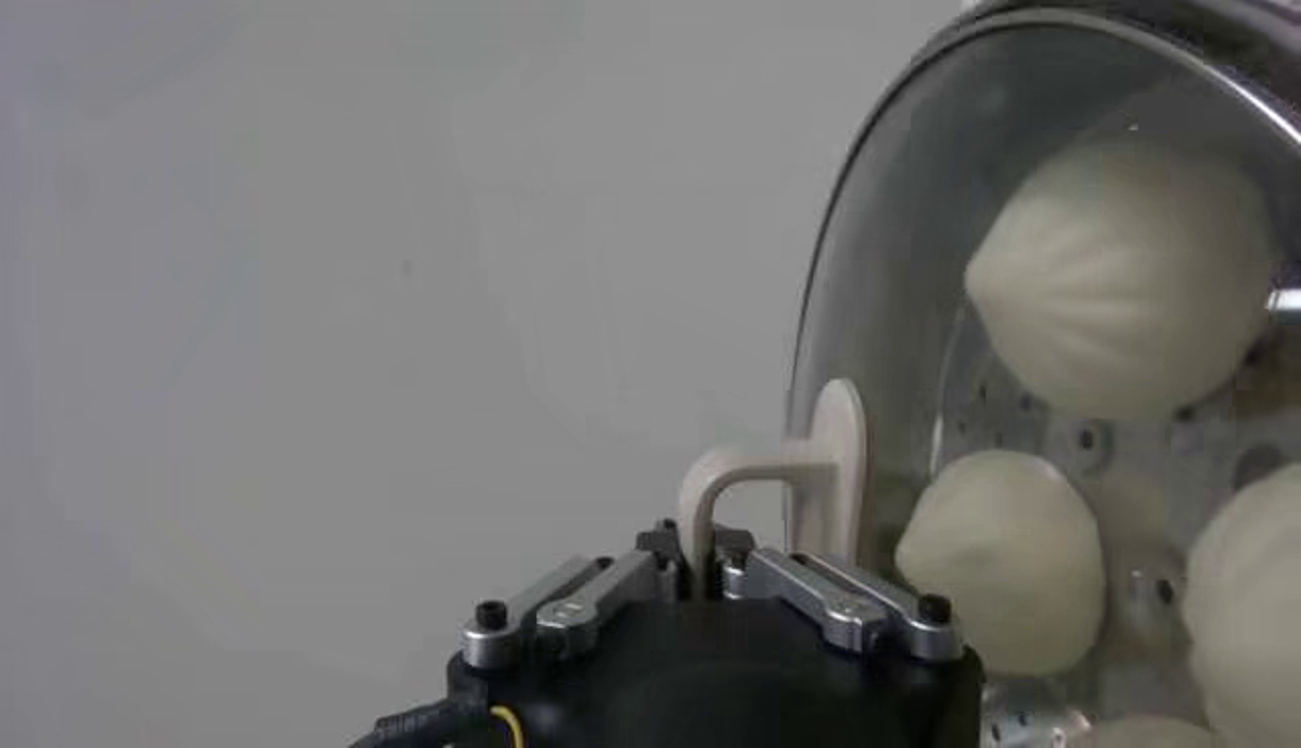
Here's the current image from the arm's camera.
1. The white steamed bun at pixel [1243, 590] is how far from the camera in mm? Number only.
117
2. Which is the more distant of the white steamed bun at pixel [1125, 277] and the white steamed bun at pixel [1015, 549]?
white steamed bun at pixel [1015, 549]
